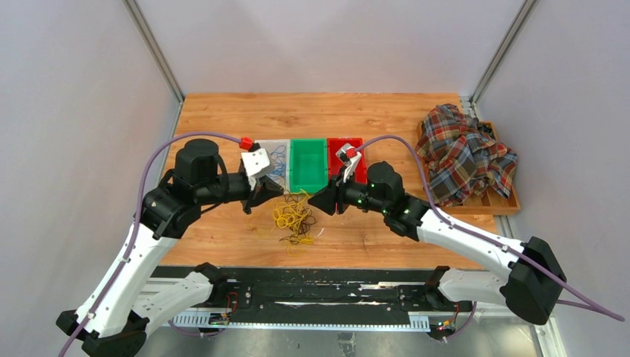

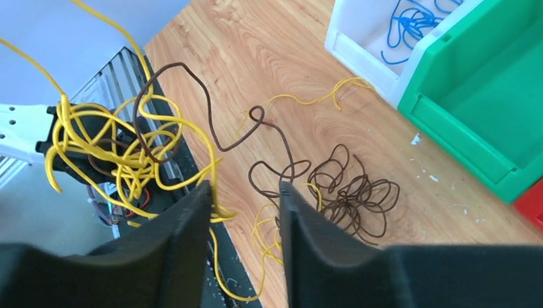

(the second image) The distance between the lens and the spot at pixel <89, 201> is 516 millimeters.
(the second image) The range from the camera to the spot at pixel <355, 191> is 341 millimeters.
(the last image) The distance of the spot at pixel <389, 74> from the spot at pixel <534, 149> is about 134 millimeters.
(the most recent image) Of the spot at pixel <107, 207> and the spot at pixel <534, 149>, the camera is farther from the spot at pixel <107, 207>.
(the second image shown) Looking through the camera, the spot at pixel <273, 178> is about 392 millimeters away.
